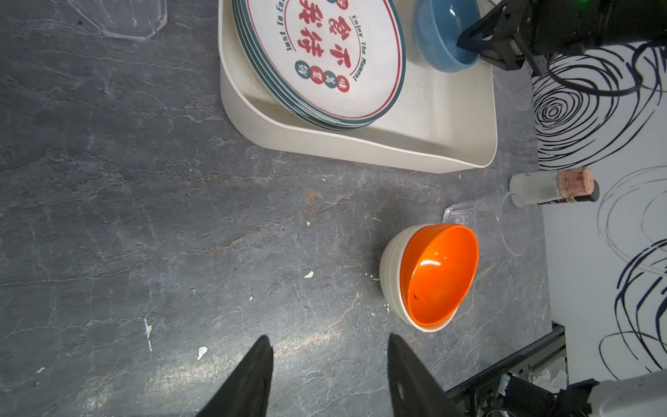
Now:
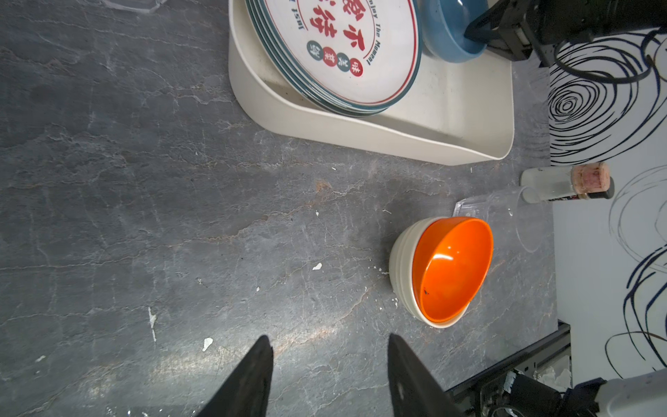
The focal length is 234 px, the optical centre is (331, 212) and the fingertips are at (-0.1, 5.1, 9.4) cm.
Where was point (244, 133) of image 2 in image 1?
[236, 149]
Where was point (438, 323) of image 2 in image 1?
[427, 327]
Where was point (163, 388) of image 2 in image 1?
[158, 396]
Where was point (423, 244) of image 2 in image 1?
[410, 251]
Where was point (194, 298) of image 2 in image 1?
[189, 308]
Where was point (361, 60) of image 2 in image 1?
[347, 77]
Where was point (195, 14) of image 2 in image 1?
[189, 39]
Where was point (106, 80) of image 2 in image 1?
[104, 104]
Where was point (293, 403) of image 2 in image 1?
[287, 409]
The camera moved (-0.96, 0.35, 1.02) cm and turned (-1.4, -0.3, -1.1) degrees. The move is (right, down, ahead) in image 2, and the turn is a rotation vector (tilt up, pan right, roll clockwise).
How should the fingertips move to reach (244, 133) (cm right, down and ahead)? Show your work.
Same point in image 1: (236, 149)
Lens distortion: small
Corrected for the turn = (236, 149) rotated by (1.4, 0.3, 1.1) degrees = (238, 141)
Shift in y = 141 − 133 = 8 px, too small to triangulate
Estimated depth ≈ 22.2 cm
Right of the camera ≈ -8.2 cm
Down from the camera ≈ -7.0 cm
Offset = (right, down, depth) − fingertips = (-8.2, -7.0, 22.2) − (-0.1, 5.1, 9.4) = (-8.1, -12.1, 12.8) cm
Is that point where the fingertips would close? no
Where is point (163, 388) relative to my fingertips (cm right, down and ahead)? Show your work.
Same point in image 1: (158, 396)
Lens distortion: small
Corrected for the turn = (158, 396) rotated by (1.4, 0.3, 1.1) degrees = (160, 383)
Shift in y = 383 − 388 = -5 px, too small to triangulate
Estimated depth ≈ 18.4 cm
Right of the camera ≈ -13.3 cm
Down from the camera ≈ 13.0 cm
Offset = (right, down, depth) − fingertips = (-13.3, 13.0, 18.4) − (-0.1, 5.1, 9.4) = (-13.2, 7.9, 9.0) cm
Is that point where the fingertips would close? no
